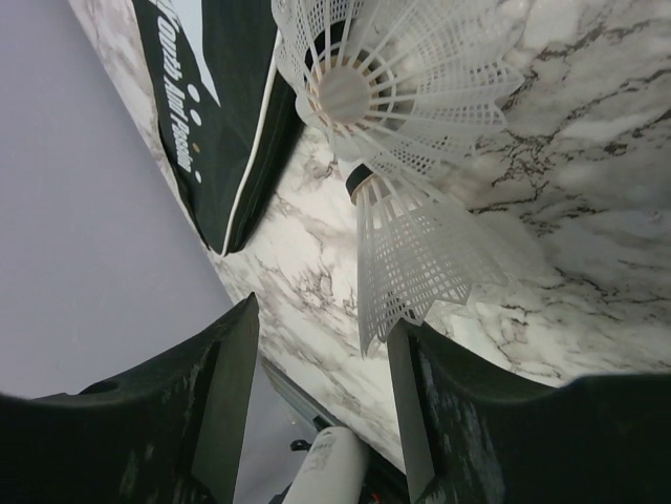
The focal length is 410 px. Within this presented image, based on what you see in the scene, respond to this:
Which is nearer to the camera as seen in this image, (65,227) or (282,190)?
(282,190)

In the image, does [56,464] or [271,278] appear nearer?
[56,464]

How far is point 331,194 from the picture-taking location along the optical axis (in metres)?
0.22

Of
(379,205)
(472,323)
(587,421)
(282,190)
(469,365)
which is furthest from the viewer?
(282,190)

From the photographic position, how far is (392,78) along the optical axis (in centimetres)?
13.6

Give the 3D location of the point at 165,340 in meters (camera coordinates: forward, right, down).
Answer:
(0.639, -0.270, 0.135)

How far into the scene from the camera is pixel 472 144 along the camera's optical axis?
132mm

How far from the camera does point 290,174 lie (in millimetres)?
250

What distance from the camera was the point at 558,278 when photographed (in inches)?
5.18

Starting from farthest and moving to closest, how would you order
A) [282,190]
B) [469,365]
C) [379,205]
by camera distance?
[282,190] → [379,205] → [469,365]

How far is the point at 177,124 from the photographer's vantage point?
32.6cm

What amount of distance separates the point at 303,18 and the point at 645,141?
0.10m

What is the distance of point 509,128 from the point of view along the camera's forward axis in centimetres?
11.9

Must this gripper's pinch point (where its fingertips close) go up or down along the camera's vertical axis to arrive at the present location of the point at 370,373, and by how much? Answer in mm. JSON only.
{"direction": "down", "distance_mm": 72}

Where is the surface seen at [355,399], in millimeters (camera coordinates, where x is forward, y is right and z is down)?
(383, 16, 135)

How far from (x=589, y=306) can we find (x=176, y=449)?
0.12 metres

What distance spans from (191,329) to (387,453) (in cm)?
39.4

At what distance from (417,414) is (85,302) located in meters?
0.62

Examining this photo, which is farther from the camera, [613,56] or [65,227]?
[65,227]

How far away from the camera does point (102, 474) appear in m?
0.06

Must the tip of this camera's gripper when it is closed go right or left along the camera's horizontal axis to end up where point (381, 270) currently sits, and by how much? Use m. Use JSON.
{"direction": "right", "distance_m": 0.020}

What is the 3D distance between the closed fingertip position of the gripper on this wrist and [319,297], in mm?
173

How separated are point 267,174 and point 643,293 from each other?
0.20 meters

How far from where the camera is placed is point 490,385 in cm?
7.2

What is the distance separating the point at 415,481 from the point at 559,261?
3.09 inches

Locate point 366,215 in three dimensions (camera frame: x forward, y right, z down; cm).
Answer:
(14.5, 1.0, -1.3)

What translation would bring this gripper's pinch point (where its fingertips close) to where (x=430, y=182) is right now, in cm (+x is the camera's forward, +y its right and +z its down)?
(0.1, 4.0, -4.6)
